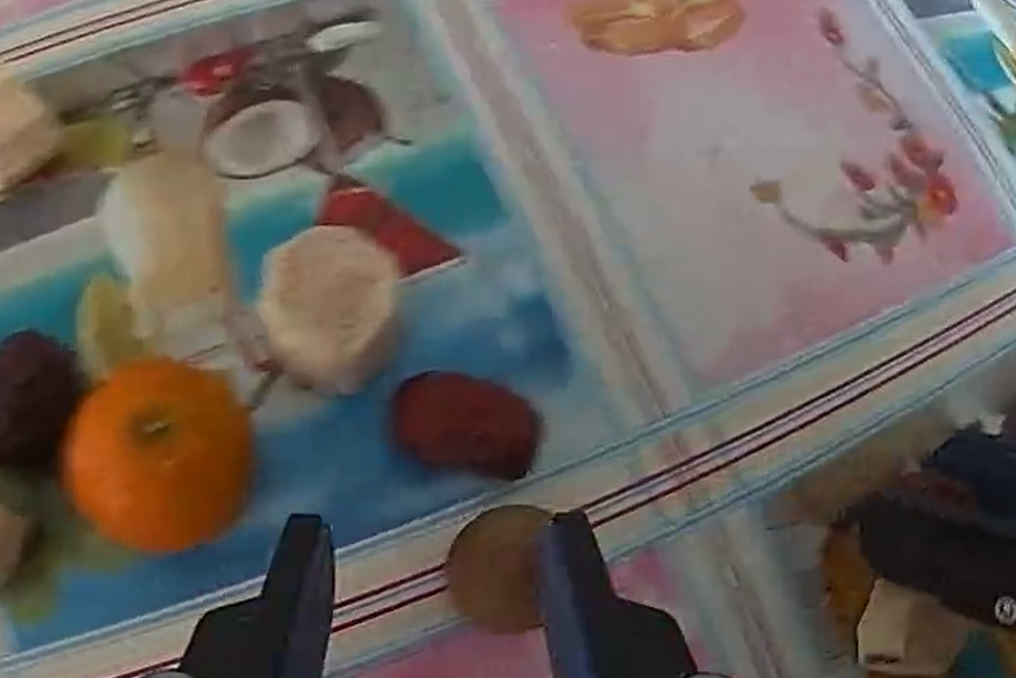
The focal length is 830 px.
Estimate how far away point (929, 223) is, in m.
0.19
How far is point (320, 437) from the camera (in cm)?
15.3
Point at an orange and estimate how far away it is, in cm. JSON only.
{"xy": [161, 445], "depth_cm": 12.3}
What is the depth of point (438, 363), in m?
0.16
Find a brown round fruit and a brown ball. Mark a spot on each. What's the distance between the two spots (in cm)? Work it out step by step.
Brown round fruit: at (495, 554), depth ≈ 13.9 cm
Brown ball: at (27, 397), depth ≈ 13.7 cm
Gap in the image plane ≈ 8.9 cm
Depth gap = 13.9 - 13.7 = 0.2 cm
Total distance = sqrt(gap in the image plane^2 + depth gap^2) = sqrt(8.9^2 + 0.2^2) = 8.9 cm
